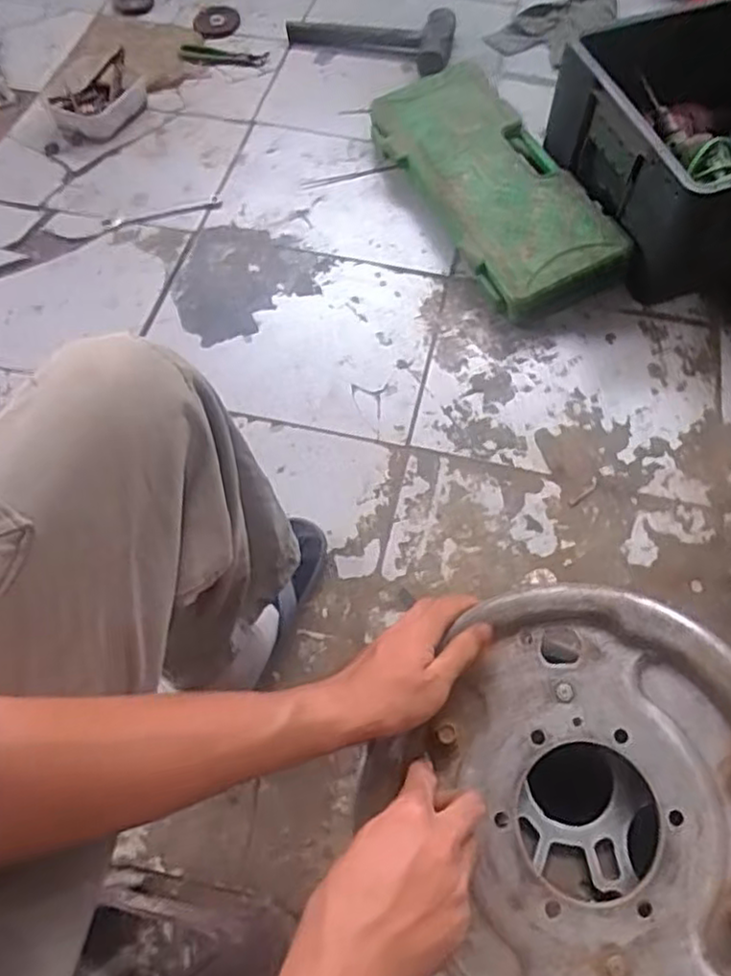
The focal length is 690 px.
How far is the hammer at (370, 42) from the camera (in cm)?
129.9
